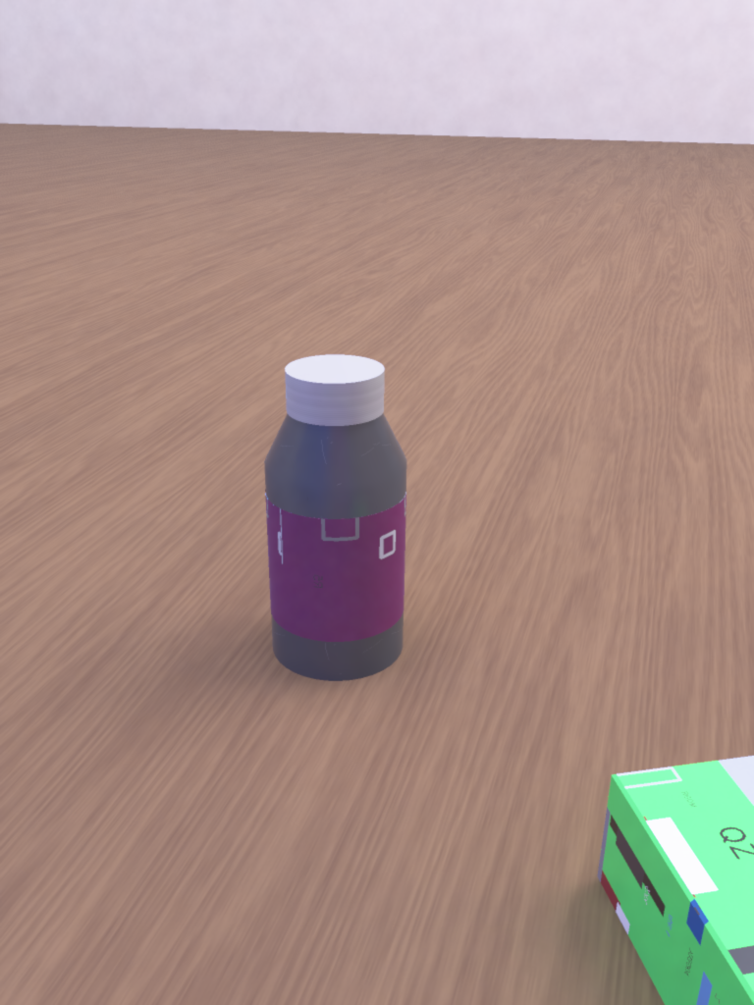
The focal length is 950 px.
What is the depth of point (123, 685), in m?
0.305
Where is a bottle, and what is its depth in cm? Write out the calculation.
Location: (336, 522)
Endpoints: (335, 354), (335, 680)
Apparent size = 680 - 354 = 326 px
Real size ≈ 10.4 cm
Distance = focal length · real size / apparent size = 950 · 10.4 / 326 = 30.3 cm
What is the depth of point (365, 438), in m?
0.283
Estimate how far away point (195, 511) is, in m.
0.424
